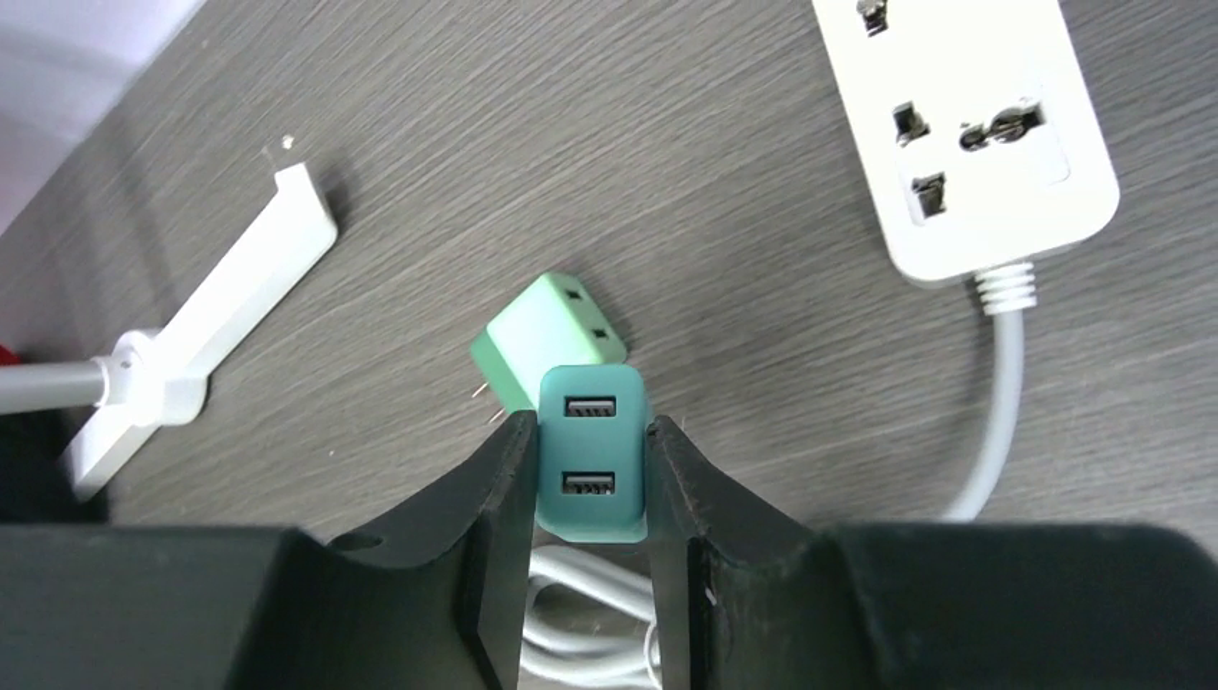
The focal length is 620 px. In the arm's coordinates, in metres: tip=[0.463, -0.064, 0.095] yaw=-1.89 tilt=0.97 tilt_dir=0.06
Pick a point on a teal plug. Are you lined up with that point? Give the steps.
Teal plug: pixel (593, 408)
Where the gripper would land if lowered vertically: (589, 427)
Error right in the image ~ 0.003 m
Error up in the image ~ 0.005 m
Image right, in the arm's axes = (cos(yaw), sin(yaw)) = (cos(-1.89), sin(-1.89)) = (-0.314, -0.949)
Image up, in the arm's axes = (-sin(yaw), cos(yaw)) = (0.949, -0.314)
Move = error right * image right + error up * image up = 0.003 * (-0.314, -0.949) + 0.005 * (0.949, -0.314) = (0.004, -0.004) m
Goal = tip + move = (0.463, -0.064) + (0.004, -0.004) = (0.467, -0.068) m
Distance to move = sqrt(0.004**2 + (-0.004)**2) = 0.006 m
Lined up (within 0.02 m)? 0.006 < 0.02, so yes
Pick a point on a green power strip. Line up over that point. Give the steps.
Green power strip: pixel (552, 331)
Where the gripper would land if lowered vertically: (589, 427)
Error right in the image ~ -0.043 m
Error up in the image ~ 0.026 m
Image right, in the arm's axes = (cos(yaw), sin(yaw)) = (cos(-1.89), sin(-1.89)) = (-0.314, -0.949)
Image up, in the arm's axes = (-sin(yaw), cos(yaw)) = (0.949, -0.314)
Move = error right * image right + error up * image up = -0.043 * (-0.314, -0.949) + 0.026 * (0.949, -0.314) = (0.038, 0.033) m
Goal = tip + move = (0.463, -0.064) + (0.038, 0.033) = (0.501, -0.031) m
Distance to move = sqrt(0.038**2 + 0.033**2) = 0.050 m
Lined up already (within 0.02 m)? 0.050 >= 0.02, so no
